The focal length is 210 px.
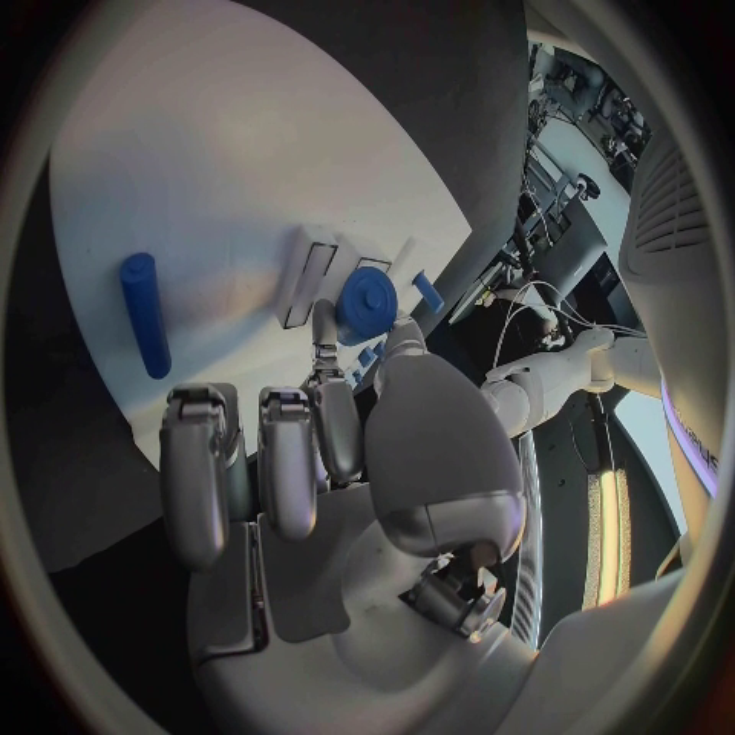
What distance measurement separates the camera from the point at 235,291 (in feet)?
0.316

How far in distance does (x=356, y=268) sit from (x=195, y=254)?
0.089 m

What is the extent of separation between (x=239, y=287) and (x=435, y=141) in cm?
14.8

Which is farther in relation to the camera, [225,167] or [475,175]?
[475,175]

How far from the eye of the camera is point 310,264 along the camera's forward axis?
0.105 metres

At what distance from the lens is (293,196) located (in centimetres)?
8.2

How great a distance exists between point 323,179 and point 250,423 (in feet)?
0.720

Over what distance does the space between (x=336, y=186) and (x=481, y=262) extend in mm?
544

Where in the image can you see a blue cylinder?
[146,314]

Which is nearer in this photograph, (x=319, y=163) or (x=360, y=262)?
(x=319, y=163)

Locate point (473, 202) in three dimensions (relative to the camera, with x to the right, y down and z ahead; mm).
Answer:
(142, -166, 207)

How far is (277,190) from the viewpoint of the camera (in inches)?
2.93

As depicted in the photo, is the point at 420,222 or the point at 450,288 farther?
the point at 450,288

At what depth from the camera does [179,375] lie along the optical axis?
100 millimetres

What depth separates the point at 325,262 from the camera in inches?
4.40

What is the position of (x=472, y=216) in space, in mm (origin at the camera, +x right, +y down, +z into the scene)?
(154, -167, 234)

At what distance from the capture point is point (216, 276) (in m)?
0.082

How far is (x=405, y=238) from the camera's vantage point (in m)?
0.169
